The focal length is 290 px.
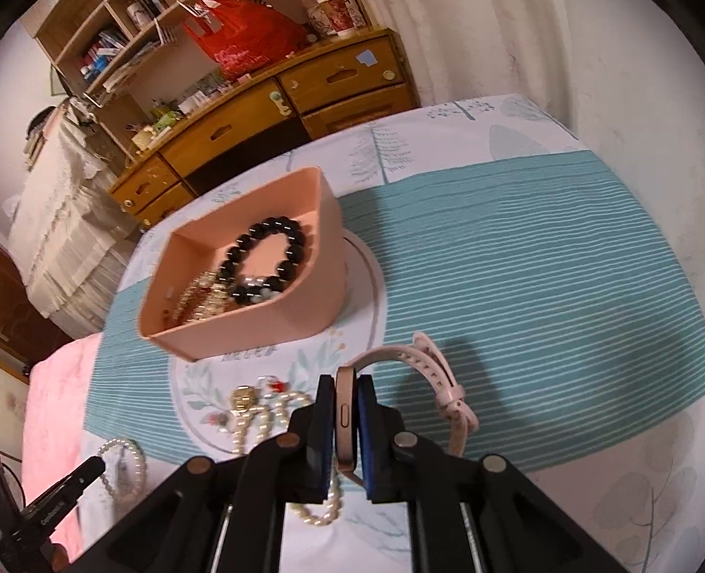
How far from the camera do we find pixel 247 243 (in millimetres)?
256

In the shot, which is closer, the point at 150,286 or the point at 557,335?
the point at 557,335

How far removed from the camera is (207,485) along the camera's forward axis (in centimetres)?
5.2

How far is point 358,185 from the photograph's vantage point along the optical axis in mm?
259

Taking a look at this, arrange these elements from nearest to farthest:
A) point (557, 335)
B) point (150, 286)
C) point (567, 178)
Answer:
point (557, 335), point (567, 178), point (150, 286)

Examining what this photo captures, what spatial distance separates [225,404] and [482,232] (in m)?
0.22

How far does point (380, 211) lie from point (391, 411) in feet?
0.56

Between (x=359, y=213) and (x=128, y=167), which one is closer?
(x=359, y=213)

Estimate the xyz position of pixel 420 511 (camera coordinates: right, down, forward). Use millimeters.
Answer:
(15, 49, 48)

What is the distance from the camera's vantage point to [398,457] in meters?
0.07

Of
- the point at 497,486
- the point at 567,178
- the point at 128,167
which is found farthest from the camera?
the point at 128,167

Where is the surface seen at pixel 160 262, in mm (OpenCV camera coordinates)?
(-185, -26, 237)

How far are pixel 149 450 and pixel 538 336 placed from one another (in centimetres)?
30.7

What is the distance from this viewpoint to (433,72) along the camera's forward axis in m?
0.43

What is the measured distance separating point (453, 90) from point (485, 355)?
1.740ft

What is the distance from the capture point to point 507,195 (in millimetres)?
192

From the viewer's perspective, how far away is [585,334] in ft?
0.40

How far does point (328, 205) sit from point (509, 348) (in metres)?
0.15

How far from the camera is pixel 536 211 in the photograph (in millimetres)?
176

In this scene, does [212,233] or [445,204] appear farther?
[212,233]

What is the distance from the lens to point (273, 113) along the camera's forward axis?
2.465 ft

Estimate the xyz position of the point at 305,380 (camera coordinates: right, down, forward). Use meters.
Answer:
(-0.029, 0.057, 0.170)

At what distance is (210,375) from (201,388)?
1.3 centimetres
